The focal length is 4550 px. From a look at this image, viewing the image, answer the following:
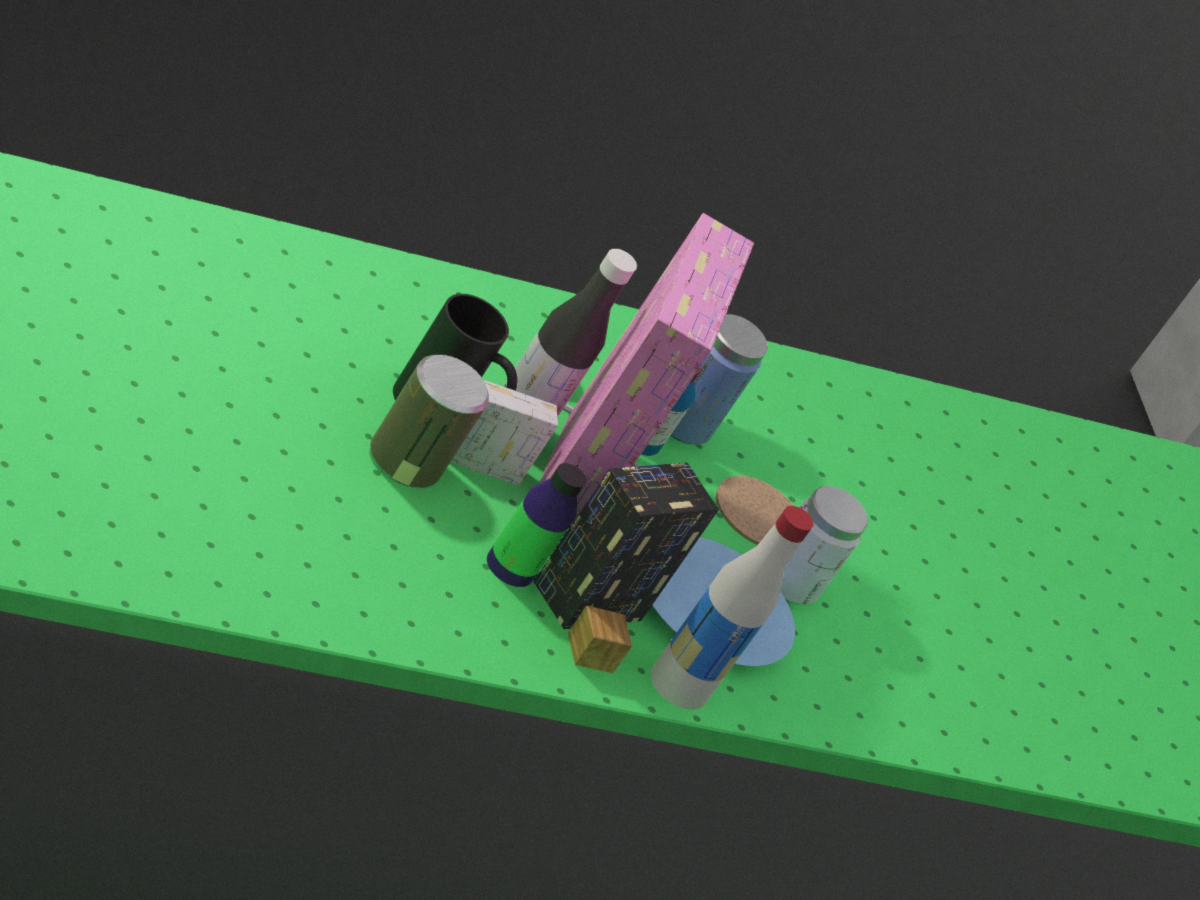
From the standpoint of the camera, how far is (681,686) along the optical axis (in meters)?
4.182

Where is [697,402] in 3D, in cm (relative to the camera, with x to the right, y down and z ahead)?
(9.5, -4.7, 445.5)

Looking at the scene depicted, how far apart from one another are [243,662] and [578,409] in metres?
0.693

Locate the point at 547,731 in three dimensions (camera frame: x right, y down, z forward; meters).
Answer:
(-0.058, 0.313, 5.053)

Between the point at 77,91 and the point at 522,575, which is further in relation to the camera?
the point at 77,91

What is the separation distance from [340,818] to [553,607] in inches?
26.64

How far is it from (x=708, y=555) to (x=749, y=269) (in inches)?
62.07

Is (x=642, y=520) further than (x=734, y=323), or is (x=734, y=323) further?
(x=734, y=323)

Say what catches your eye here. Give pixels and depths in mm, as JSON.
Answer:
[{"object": "bottle", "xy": [536, 527], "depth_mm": 4162}, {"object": "jar", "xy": [722, 378], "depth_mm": 4433}]

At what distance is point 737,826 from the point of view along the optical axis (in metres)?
5.093

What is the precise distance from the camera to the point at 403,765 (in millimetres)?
4899

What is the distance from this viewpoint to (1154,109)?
22.032ft

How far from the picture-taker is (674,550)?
4.186m

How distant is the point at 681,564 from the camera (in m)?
4.339

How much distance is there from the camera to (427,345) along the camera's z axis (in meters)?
4.280

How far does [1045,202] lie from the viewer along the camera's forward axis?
6377 millimetres

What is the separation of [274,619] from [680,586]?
1.559 ft

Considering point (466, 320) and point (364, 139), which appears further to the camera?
point (364, 139)
